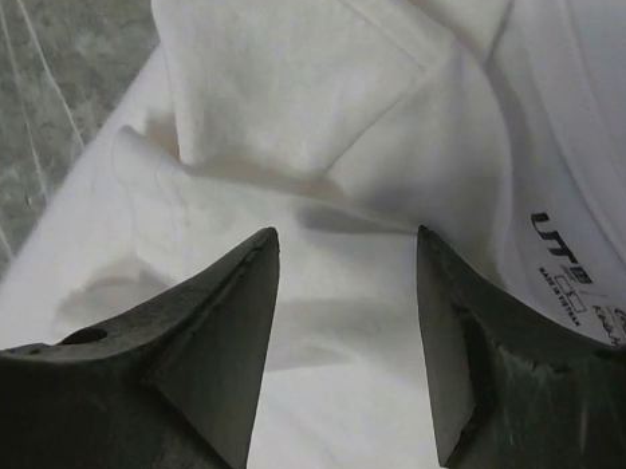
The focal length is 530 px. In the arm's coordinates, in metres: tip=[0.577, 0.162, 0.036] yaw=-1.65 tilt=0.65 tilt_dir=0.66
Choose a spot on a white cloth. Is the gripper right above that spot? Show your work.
White cloth: at (409, 42)
Going straight down, the gripper lands at: (367, 218)
Offset right in the image ~ 0.013 m
Offset up in the image ~ 0.053 m
Image right, in the arm's axes = (cos(yaw), sin(yaw)) = (cos(-1.65), sin(-1.65)) = (-0.079, -0.997)
Image up, in the arm's axes = (-sin(yaw), cos(yaw)) = (0.997, -0.079)
Move = offset right * image right + offset up * image up = 0.013 * (-0.079, -0.997) + 0.053 * (0.997, -0.079) = (0.052, -0.017) m
New position = tip + move = (0.577, 0.162) + (0.052, -0.017) = (0.629, 0.145) m
Distance to move = sqrt(0.052**2 + (-0.017)**2) = 0.055 m
Lined up (within 0.02 m)? 0.055 >= 0.02, so no
